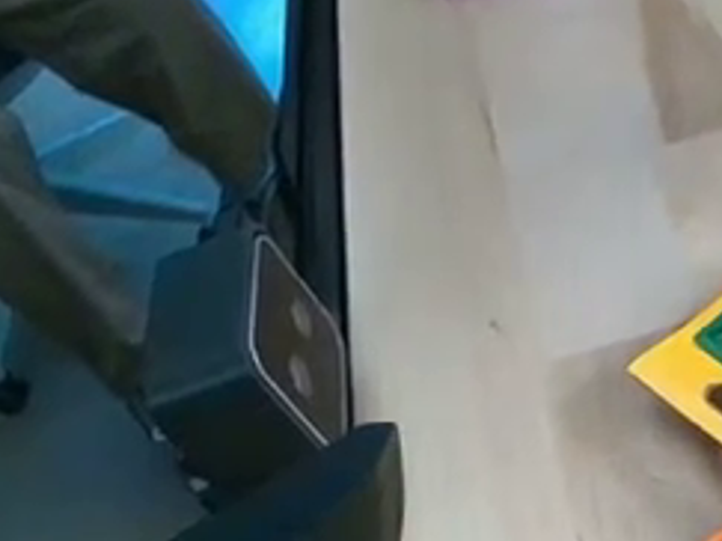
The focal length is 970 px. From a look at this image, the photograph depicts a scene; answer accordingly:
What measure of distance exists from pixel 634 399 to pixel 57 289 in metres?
1.053

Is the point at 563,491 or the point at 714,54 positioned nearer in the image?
the point at 563,491

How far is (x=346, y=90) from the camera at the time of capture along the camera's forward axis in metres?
0.360

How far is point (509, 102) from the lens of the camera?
0.322m

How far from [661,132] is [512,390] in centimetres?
10.2

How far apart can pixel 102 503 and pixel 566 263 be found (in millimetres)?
1248

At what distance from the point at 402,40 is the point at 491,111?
0.218 feet

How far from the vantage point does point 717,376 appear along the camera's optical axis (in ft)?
0.693

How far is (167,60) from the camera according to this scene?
1333 millimetres

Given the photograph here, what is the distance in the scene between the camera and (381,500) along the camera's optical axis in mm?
95

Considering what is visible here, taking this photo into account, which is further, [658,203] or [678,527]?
[658,203]

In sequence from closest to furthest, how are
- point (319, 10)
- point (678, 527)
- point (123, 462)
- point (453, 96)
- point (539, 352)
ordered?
point (678, 527) → point (539, 352) → point (453, 96) → point (319, 10) → point (123, 462)

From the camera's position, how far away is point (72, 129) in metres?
1.960

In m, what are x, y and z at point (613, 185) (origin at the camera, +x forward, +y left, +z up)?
(0.276, -0.074, 0.025)

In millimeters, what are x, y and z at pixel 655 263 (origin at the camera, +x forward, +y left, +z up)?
(250, -79, 2)

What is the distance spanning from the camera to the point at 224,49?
135.7cm

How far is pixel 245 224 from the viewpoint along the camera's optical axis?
235 mm

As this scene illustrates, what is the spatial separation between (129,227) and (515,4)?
4.768ft

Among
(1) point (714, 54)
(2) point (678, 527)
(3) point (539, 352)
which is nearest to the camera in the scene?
(2) point (678, 527)

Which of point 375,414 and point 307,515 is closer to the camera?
point 307,515

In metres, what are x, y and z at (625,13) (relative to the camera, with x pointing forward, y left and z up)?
(0.335, -0.095, 0.093)

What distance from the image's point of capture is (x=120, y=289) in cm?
124.6

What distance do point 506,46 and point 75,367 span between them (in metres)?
1.380
